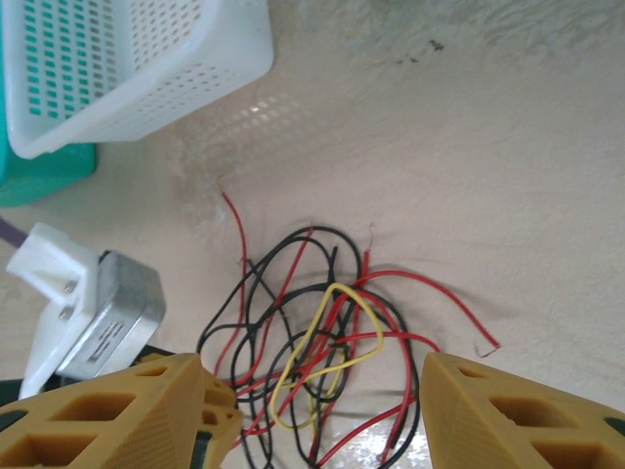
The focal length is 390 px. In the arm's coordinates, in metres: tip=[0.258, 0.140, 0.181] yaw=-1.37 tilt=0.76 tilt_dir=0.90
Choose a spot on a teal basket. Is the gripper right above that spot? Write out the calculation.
Teal basket: pixel (26, 180)
Spot straight below the gripper: (457, 307)
Offset right in the image ≈ -0.398 m
Offset up in the image ≈ 0.113 m
Image right, in the arm's axes = (cos(yaw), sin(yaw)) = (cos(-1.37), sin(-1.37)) = (0.199, -0.980)
Image up, in the arm's axes = (-sin(yaw), cos(yaw)) = (0.980, 0.199)
Move = offset right · image right + offset up · image up = -0.398 · (0.199, -0.980) + 0.113 · (0.980, 0.199) = (0.032, 0.413) m
New position = tip + move = (0.258, 0.140) + (0.032, 0.413) = (0.290, 0.553) m
Distance to move = √(0.032² + 0.413²) = 0.414 m
Lined up (within 0.02 m)? 0.414 ≥ 0.02, so no
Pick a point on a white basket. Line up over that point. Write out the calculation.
White basket: pixel (101, 70)
Spot straight below the gripper: (457, 307)
Offset right in the image ≈ -0.340 m
Offset up in the image ≈ 0.229 m
Image right, in the arm's axes = (cos(yaw), sin(yaw)) = (cos(-1.37), sin(-1.37)) = (0.199, -0.980)
Image up, in the arm's axes = (-sin(yaw), cos(yaw)) = (0.980, 0.199)
Move = offset right · image right + offset up · image up = -0.340 · (0.199, -0.980) + 0.229 · (0.980, 0.199) = (0.157, 0.379) m
New position = tip + move = (0.258, 0.140) + (0.157, 0.379) = (0.415, 0.519) m
Distance to move = √(0.157² + 0.379²) = 0.410 m
Lined up before moving (within 0.02 m)? 0.410 ≥ 0.02, so no
